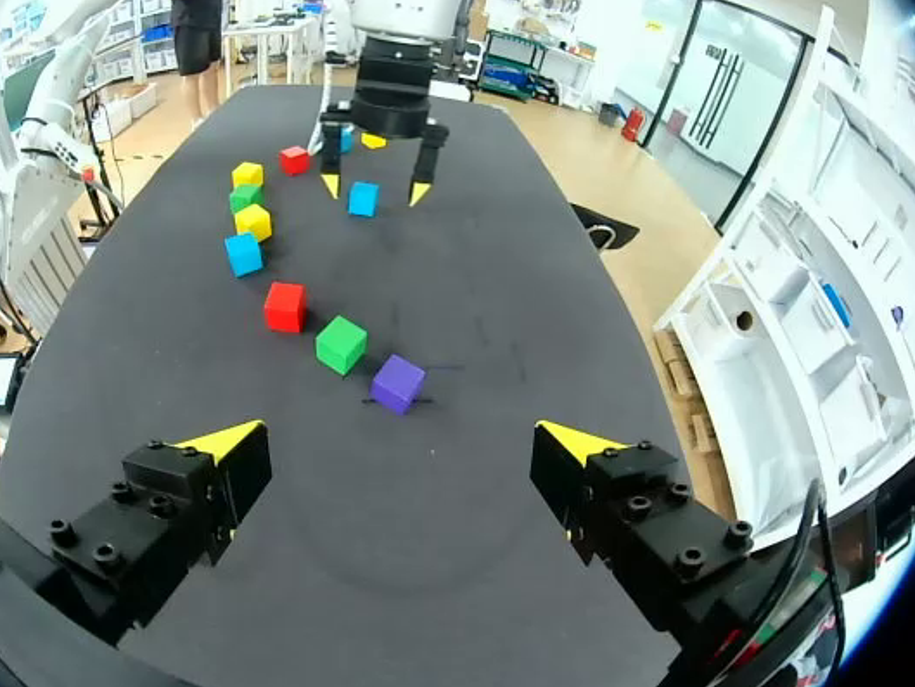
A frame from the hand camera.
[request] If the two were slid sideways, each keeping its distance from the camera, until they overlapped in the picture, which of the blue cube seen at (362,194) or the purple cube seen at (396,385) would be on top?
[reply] the purple cube
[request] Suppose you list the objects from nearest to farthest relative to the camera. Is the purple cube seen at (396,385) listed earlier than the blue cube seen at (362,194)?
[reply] yes
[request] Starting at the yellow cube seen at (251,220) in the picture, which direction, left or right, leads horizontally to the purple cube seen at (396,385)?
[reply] right
